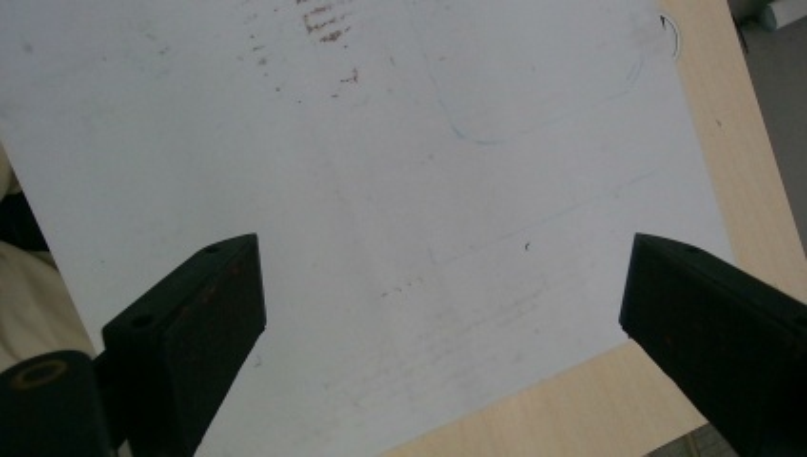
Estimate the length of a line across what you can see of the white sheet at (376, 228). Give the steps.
Physical size ≈ 62.8 cm
Endpoints: (44, 228), (794, 228)
Size in the image = 794 - 44 = 750 px
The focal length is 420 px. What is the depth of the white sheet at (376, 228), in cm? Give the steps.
Distance = focal length × physical size / size in the image = 420 × 62.8 / 750 = 35.2 cm
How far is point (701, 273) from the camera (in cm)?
7.5
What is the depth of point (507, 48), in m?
0.331
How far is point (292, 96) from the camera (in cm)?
30.8
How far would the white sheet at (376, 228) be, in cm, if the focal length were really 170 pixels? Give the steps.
Distance = focal length × physical size / size in the image = 170 × 62.8 / 750 = 14.2 cm
